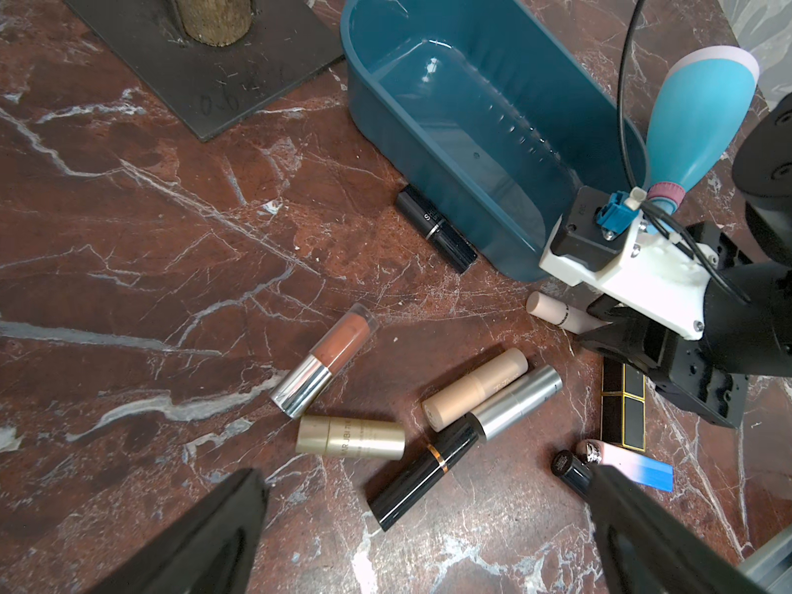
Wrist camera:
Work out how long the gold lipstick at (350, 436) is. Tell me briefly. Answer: It's 63 mm long.
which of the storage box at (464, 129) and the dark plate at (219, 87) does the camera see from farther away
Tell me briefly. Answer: Looks like the storage box.
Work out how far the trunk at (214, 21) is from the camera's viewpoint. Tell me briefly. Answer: 229 mm or so.
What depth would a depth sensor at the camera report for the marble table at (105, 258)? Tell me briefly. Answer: 197 mm or so.
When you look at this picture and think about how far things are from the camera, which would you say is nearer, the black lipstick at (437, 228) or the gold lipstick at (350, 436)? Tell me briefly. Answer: The gold lipstick is the nearer one.
